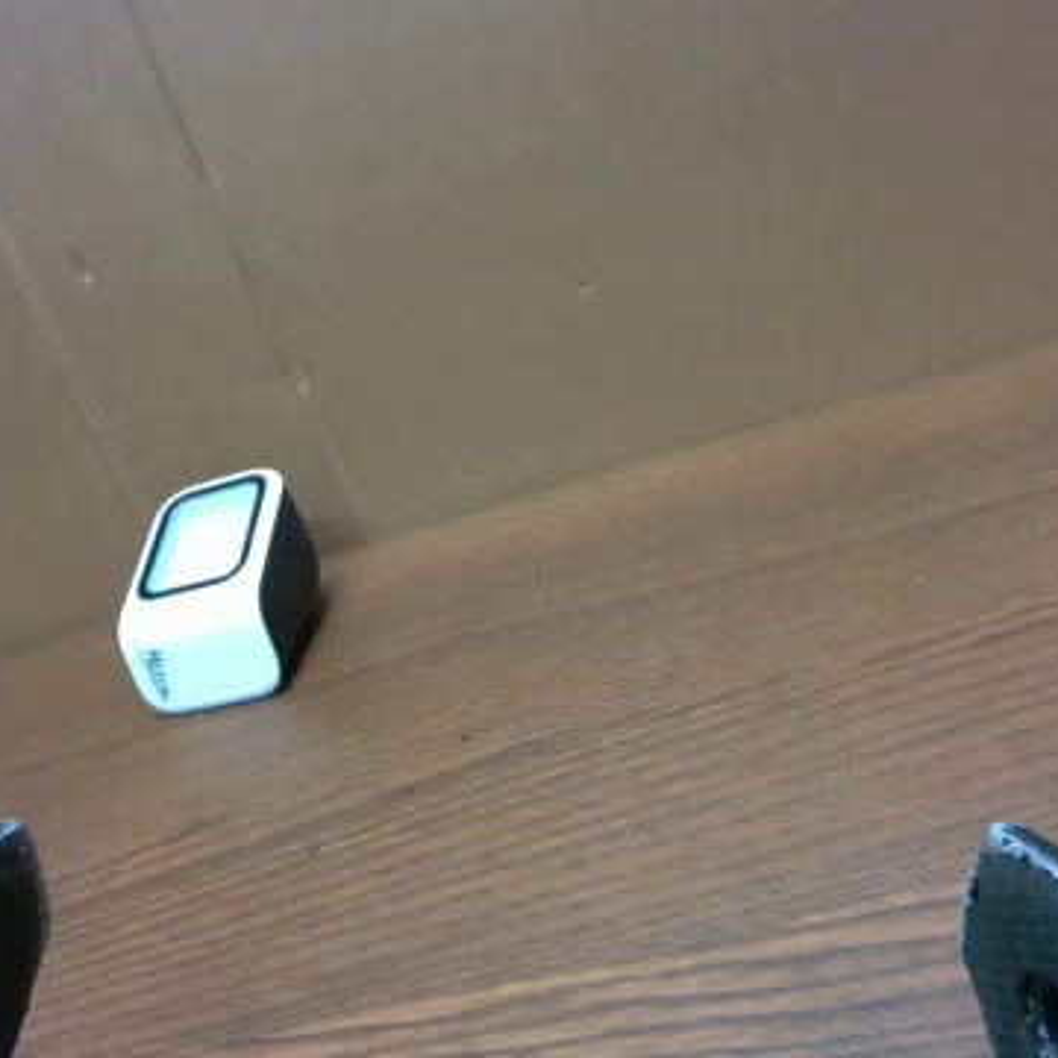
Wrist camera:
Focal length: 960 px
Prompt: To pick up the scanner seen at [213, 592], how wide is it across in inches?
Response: 4.5

